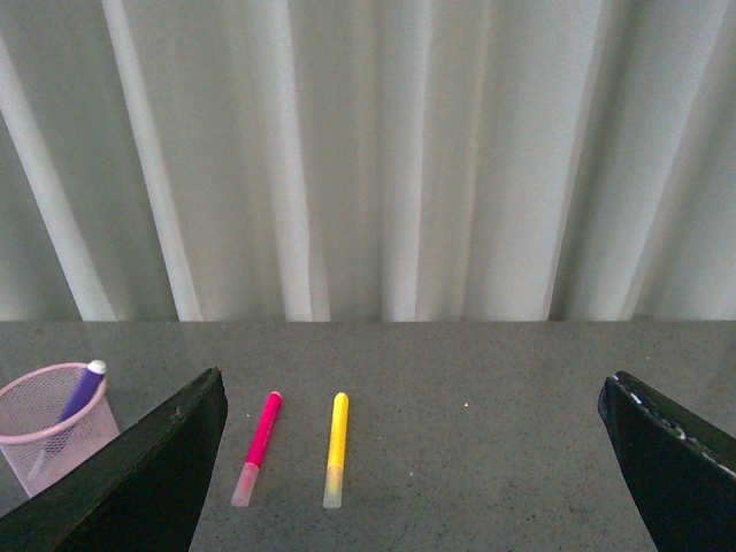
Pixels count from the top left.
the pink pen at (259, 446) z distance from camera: 0.442 m
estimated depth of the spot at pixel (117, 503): 0.065 m
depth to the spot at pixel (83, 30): 0.501 m
